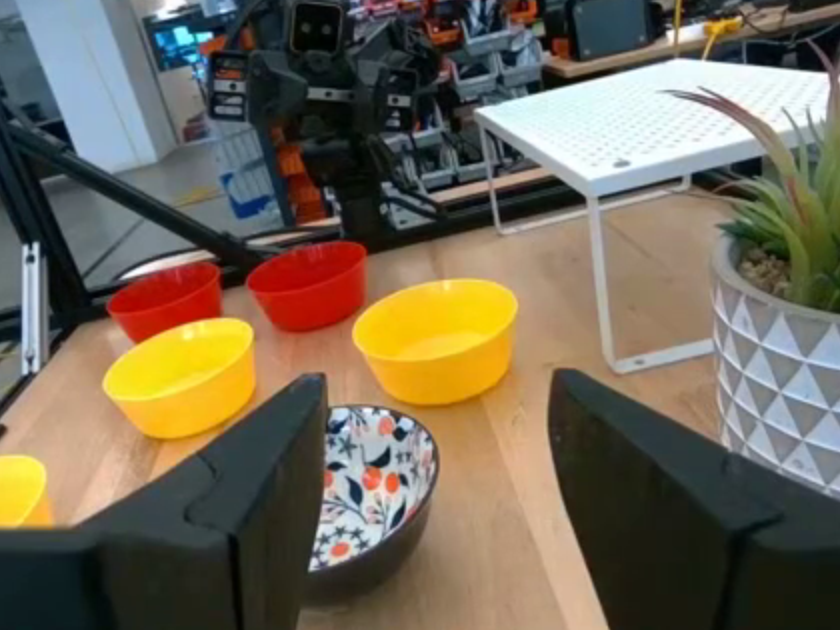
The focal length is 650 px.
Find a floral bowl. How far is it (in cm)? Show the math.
Pixel: (379, 445)
Edges: (364, 591), (387, 408)
Size in the image = √((387 - 364)² + (591 - 408)²) = 184 px
Actual size ≈ 9.1 cm
Distance from the camera = focal length · actual size / size in the image = 650 · 9.1 / 184 = 32.1 cm
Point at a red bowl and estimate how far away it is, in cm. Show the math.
Pixel: (331, 285)
Edges: (258, 299), (365, 275)
Size in the image = √((365 - 258)² + (299 - 275)²) = 110 px
Actual size ≈ 10.2 cm
Distance from the camera = focal length · actual size / size in the image = 650 · 10.2 / 110 = 60.3 cm
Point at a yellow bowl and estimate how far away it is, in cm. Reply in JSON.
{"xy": [437, 331], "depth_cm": 52.1}
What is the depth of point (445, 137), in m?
2.244
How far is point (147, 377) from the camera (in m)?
0.529
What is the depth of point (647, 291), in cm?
51.7
